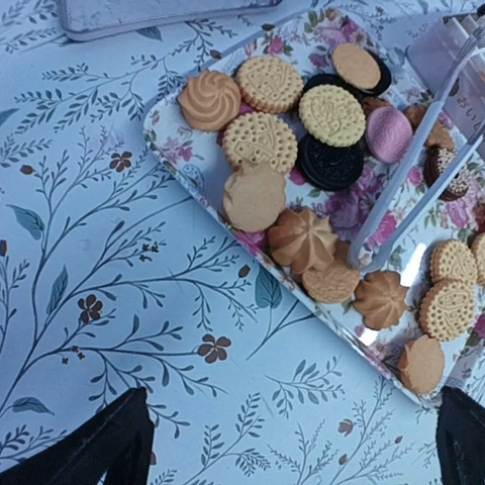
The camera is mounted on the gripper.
If the picture were flipped upside down, would the flower-shaped cookie at (380, 293) be below the golden cookie at (330, 113)?
a) yes
b) no
b
When the golden cookie at (330, 113) is dragged toward the photo's centre, which side of it leads, right or left?
a) right
b) left
b
